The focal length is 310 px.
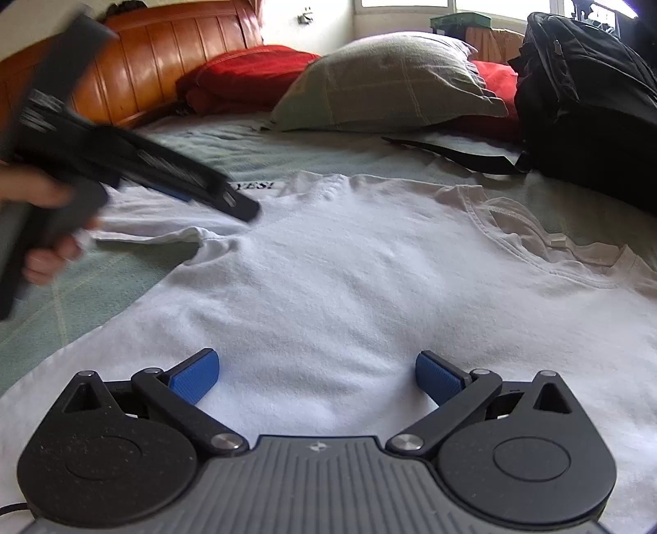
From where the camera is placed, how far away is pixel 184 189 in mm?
131

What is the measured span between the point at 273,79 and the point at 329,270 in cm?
71.6

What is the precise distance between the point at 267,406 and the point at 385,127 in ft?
1.564

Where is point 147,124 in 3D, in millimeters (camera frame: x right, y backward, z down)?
(-676, -949, -621)

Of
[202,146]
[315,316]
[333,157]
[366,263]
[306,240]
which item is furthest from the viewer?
[202,146]

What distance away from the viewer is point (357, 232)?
0.746ft

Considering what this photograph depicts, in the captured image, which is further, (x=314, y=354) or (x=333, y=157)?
(x=333, y=157)

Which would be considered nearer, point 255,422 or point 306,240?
point 255,422

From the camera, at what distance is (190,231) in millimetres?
228

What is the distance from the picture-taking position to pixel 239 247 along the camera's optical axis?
0.218m

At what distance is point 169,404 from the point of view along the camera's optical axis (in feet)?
0.227

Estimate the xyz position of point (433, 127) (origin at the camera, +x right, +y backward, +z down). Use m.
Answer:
(0.198, -0.456, -0.268)

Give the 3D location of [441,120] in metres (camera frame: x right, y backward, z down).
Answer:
(0.200, -0.419, -0.264)

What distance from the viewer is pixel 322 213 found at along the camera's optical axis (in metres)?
0.250

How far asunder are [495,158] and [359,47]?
1.404 ft

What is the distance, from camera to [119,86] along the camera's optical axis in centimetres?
79.2

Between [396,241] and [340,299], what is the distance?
0.235ft

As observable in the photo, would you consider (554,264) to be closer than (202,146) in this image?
Yes

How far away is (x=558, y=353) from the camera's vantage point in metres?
0.126

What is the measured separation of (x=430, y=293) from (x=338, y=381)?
0.257ft

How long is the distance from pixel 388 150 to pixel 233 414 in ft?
1.286

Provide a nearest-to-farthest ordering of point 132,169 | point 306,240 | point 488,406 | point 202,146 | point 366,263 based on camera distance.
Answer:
point 488,406
point 132,169
point 366,263
point 306,240
point 202,146

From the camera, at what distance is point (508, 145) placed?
1.313ft
